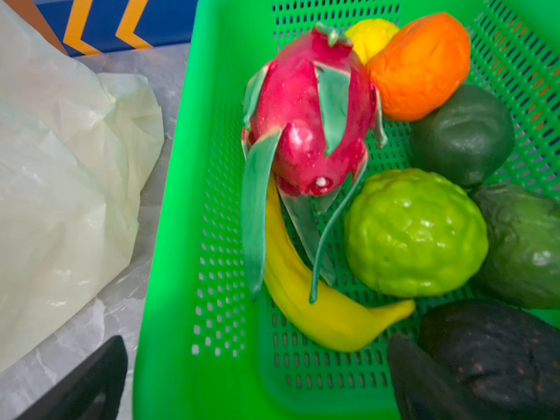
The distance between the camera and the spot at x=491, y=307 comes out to 15.0 cm.
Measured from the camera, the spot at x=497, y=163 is 19.6 cm away.
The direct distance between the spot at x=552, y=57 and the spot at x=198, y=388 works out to 28.5 cm.
